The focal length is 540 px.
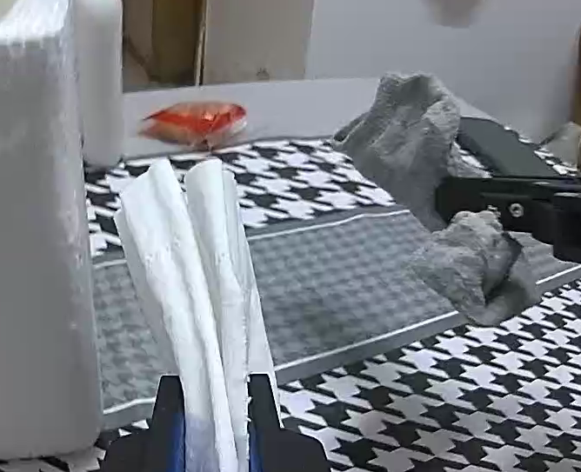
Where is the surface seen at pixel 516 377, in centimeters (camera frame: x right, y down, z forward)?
(12.4, 7.4, 26.4)

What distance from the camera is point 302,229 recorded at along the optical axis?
14.03 inches

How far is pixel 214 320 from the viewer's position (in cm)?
11.9

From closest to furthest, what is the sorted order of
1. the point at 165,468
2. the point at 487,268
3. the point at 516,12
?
the point at 165,468 < the point at 487,268 < the point at 516,12

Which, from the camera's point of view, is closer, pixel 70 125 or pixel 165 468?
pixel 165 468

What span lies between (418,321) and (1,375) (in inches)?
8.59

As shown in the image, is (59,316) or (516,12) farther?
(516,12)

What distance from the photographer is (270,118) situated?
1.683ft

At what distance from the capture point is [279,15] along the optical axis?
1.55 metres

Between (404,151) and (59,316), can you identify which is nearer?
(59,316)

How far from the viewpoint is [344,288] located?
310 mm

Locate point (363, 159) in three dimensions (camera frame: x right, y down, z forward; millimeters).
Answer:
(34, -34, 240)

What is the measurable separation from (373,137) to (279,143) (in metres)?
0.23

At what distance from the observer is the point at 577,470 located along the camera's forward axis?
0.705 ft

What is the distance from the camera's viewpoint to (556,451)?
225 mm

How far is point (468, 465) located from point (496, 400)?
0.05m

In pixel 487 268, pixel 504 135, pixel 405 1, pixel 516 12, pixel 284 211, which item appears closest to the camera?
pixel 487 268

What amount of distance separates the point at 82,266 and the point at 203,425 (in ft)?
0.23

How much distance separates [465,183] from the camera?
0.20 meters

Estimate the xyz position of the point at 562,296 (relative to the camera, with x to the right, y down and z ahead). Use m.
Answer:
(0.188, 0.039, 0.333)

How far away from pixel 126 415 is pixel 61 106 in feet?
0.47

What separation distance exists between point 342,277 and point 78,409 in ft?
0.59

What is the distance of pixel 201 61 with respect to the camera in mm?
2197
